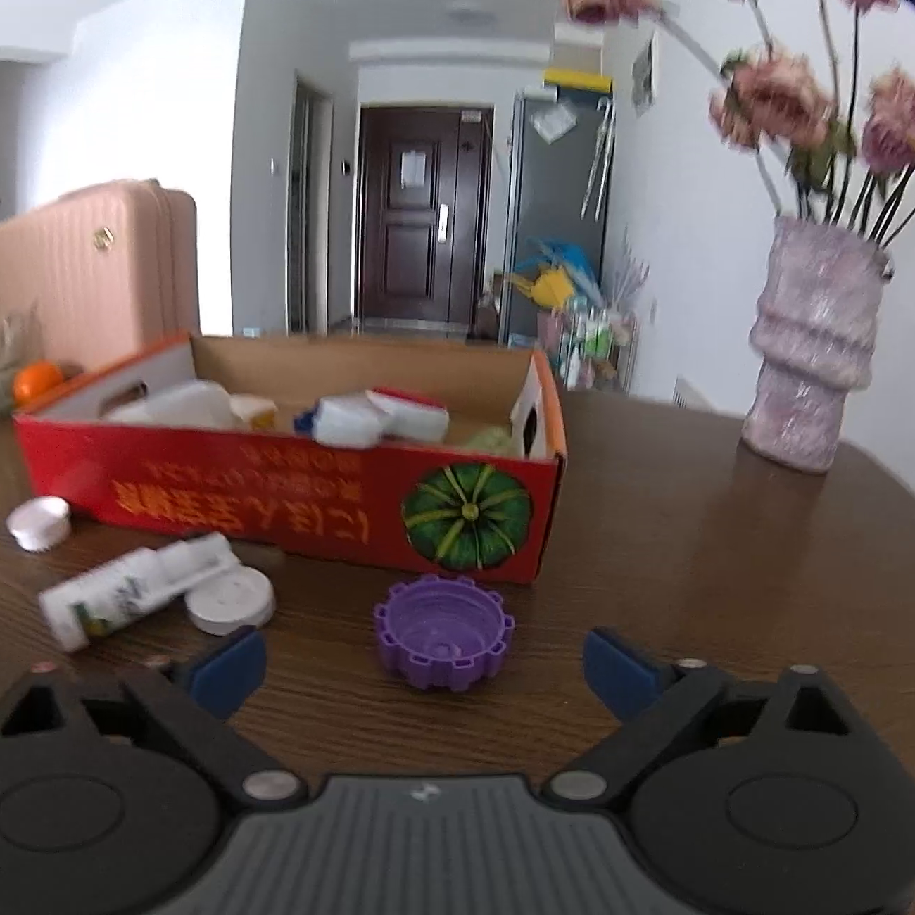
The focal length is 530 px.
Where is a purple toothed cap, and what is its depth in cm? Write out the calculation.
Location: (443, 630)
Edge pixels: (374, 629), (511, 638)
Size in the image = sqrt((511 - 374)**2 + (638 - 629)**2) = 137 px
Actual size ~ 5.3 cm
Distance from the camera = focal length * actual size / size in the image = 530 * 5.3 / 137 = 20.5 cm
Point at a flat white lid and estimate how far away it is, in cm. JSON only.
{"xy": [232, 600], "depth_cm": 22.2}
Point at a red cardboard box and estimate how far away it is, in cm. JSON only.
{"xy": [285, 493], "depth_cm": 24.6}
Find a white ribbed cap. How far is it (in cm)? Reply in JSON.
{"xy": [40, 521], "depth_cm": 25.3}
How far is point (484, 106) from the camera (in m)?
3.518
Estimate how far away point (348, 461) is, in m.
0.231
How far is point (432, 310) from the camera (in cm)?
456.2
